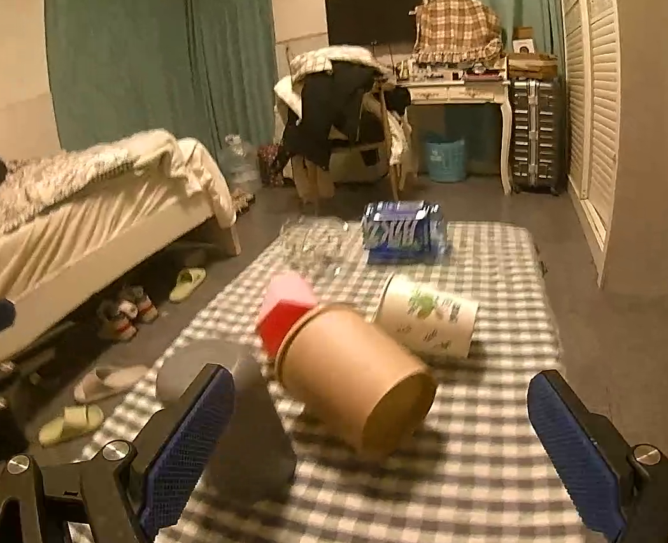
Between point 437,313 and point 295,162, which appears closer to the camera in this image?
point 437,313

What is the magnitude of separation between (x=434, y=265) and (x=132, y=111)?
3198mm

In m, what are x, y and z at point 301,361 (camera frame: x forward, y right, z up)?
(0.262, -0.023, -0.060)

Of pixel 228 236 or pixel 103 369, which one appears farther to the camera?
pixel 228 236

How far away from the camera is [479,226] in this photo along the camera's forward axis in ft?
1.86

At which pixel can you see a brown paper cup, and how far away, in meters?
(360, 384), 0.231 meters

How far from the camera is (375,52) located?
2526 mm

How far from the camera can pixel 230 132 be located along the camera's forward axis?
346.9 centimetres

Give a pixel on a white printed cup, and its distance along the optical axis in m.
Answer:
[427, 313], 0.309 m

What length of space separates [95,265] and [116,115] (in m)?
2.10

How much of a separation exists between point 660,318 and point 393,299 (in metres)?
1.22

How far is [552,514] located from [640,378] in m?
0.94

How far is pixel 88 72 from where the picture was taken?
227.9 centimetres

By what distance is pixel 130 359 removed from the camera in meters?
1.24

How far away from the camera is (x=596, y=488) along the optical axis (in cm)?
6.1

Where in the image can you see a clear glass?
(313,244)

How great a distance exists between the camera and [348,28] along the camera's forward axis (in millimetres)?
2500

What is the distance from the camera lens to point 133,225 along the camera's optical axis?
1325 millimetres

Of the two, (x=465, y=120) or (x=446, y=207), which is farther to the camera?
(x=465, y=120)

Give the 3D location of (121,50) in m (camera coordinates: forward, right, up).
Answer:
(2.487, -1.799, 1.750)
